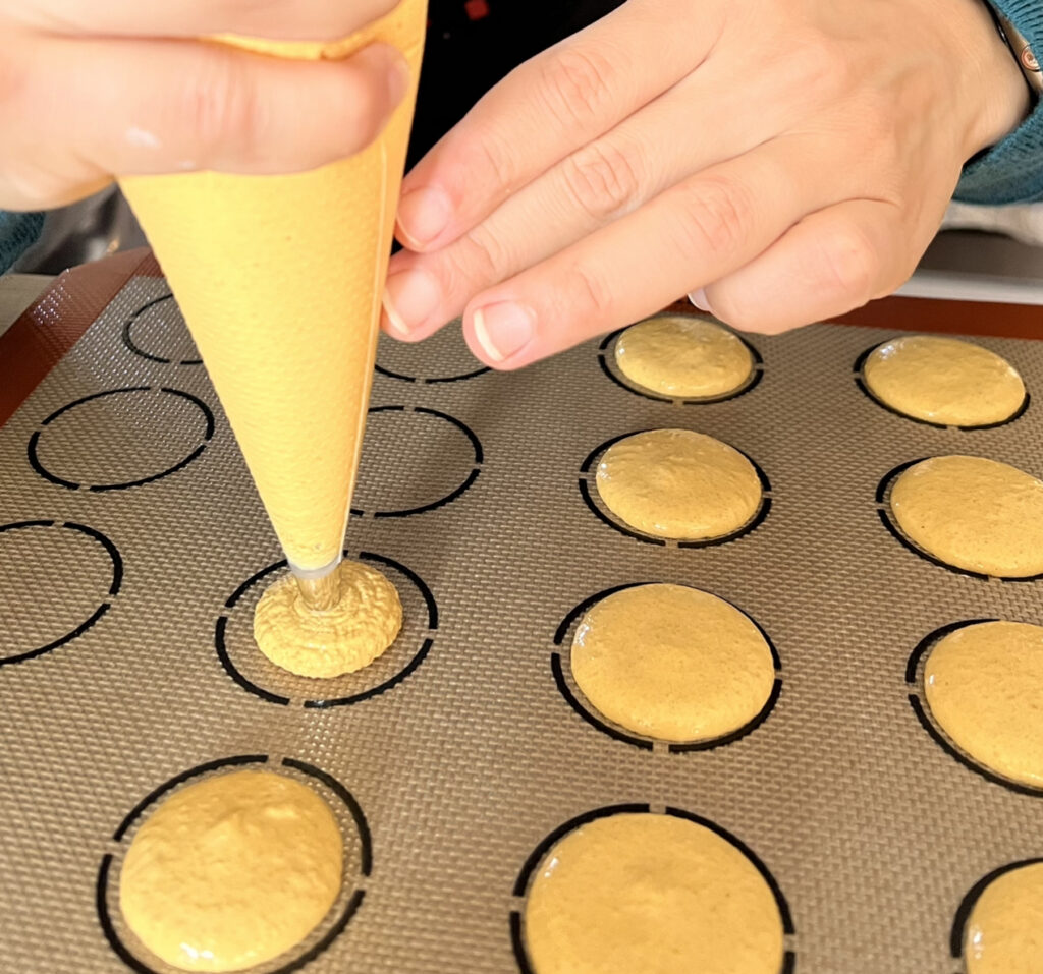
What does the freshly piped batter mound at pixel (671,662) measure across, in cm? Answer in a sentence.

The true width of the freshly piped batter mound at pixel (671,662) is 3.5cm.

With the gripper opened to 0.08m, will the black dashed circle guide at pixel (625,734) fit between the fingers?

Yes

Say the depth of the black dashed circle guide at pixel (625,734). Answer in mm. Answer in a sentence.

The black dashed circle guide at pixel (625,734) is at a depth of 248mm.

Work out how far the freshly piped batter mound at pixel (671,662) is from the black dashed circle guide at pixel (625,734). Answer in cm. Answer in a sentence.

The segment joining the freshly piped batter mound at pixel (671,662) and the black dashed circle guide at pixel (625,734) has a length of 1.6cm.

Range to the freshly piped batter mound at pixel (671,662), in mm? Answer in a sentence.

The freshly piped batter mound at pixel (671,662) is at a depth of 257mm.

